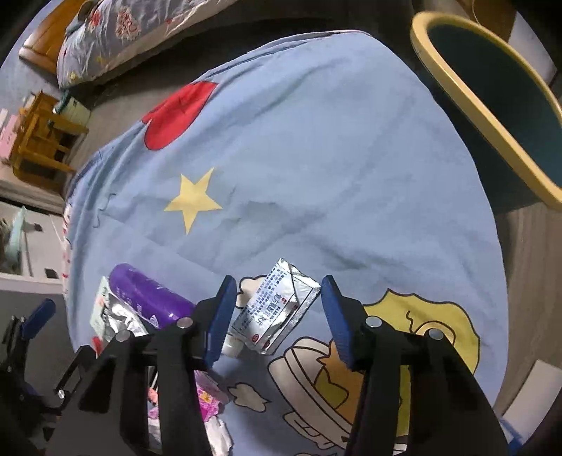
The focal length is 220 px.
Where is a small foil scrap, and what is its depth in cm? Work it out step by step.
Pixel: (285, 295)
Opposite edges: (253, 293), (296, 324)
Size in pixels = √((296 − 253)² + (324 − 293)²) = 53 px
Physical size ≈ 3.2 cm
Distance from the camera = focal length × physical size / size in pixels = 220 × 3.2 / 53 = 13.3 cm
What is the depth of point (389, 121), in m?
0.12
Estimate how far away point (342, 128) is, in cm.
13.1
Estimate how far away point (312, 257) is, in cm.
12.6
